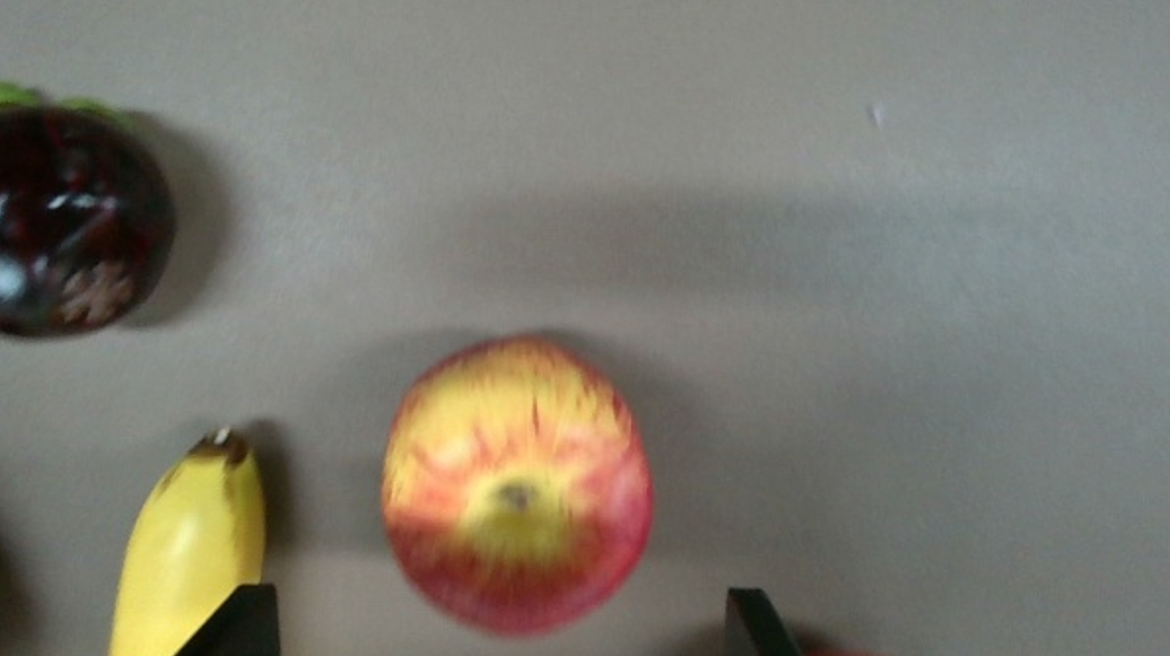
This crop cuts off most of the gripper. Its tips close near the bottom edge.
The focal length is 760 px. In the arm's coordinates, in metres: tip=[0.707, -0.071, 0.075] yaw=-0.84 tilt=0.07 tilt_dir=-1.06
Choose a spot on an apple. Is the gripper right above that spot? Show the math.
Apple: pixel (518, 508)
Going straight down, the gripper lands at: (501, 597)
Error right in the image ≈ 0.004 m
Error up in the image ≈ 0.021 m
Image right, in the arm's axes = (cos(yaw), sin(yaw)) = (cos(-0.84), sin(-0.84)) = (0.667, -0.745)
Image up, in the arm's axes = (-sin(yaw), cos(yaw)) = (0.745, 0.667)
Move = error right × image right + error up × image up = 0.004 × (0.667, -0.745) + 0.021 × (0.745, 0.667) = (0.018, 0.011) m
New position = tip + move = (0.707, -0.071) + (0.018, 0.011) = (0.725, -0.060) m
Length of the move = √(0.018² + 0.011²) = 0.021 m
Lined up (within 0.02 m)? 0.021 ≥ 0.02, so no
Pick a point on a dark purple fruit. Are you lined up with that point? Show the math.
Dark purple fruit: pixel (36, 220)
Going straight down, the gripper lands at: (501, 597)
Error right in the image ≈ -0.106 m
Error up in the image ≈ 0.091 m
Image right, in the arm's axes = (cos(yaw), sin(yaw)) = (cos(-0.84), sin(-0.84)) = (0.667, -0.745)
Image up, in the arm's axes = (-sin(yaw), cos(yaw)) = (0.745, 0.667)
Move = error right × image right + error up × image up = -0.106 × (0.667, -0.745) + 0.091 × (0.745, 0.667) = (-0.003, 0.140) m
New position = tip + move = (0.707, -0.071) + (-0.003, 0.140) = (0.704, 0.069) m
Length of the move = √((-0.003)² + 0.140²) = 0.140 m
Lined up (within 0.02 m)? 0.140 ≥ 0.02, so no
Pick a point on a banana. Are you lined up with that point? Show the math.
Banana: pixel (187, 557)
Going straight down, the gripper lands at: (501, 597)
Error right in the image ≈ -0.084 m
Error up in the image ≈ 0.002 m
Image right, in the arm's axes = (cos(yaw), sin(yaw)) = (cos(-0.84), sin(-0.84)) = (0.667, -0.745)
Image up, in the arm's axes = (-sin(yaw), cos(yaw)) = (0.745, 0.667)
Move = error right × image right + error up × image up = -0.084 × (0.667, -0.745) + 0.002 × (0.745, 0.667) = (-0.055, 0.064) m
New position = tip + move = (0.707, -0.071) + (-0.055, 0.064) = (0.652, -0.007) m
Length of the move = √((-0.055)² + 0.064²) = 0.084 m
Lined up (within 0.02 m)? 0.084 ≥ 0.02, so no
